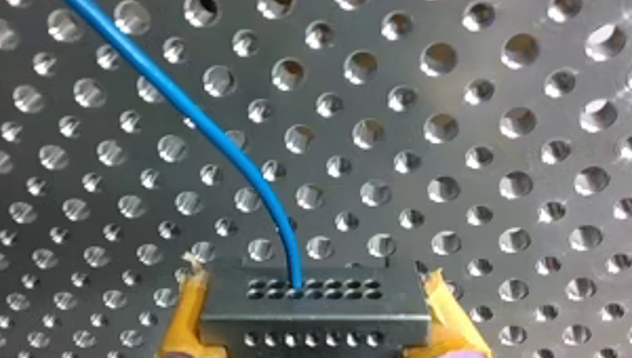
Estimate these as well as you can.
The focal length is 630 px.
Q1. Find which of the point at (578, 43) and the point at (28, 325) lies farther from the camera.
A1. The point at (28, 325).

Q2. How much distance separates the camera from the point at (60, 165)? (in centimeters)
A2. Around 20.4 centimetres.

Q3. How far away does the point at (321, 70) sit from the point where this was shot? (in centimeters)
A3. Around 17.4 centimetres.

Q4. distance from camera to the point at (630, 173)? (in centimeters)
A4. Around 17.9 centimetres.

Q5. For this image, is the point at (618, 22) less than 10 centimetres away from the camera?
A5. No.

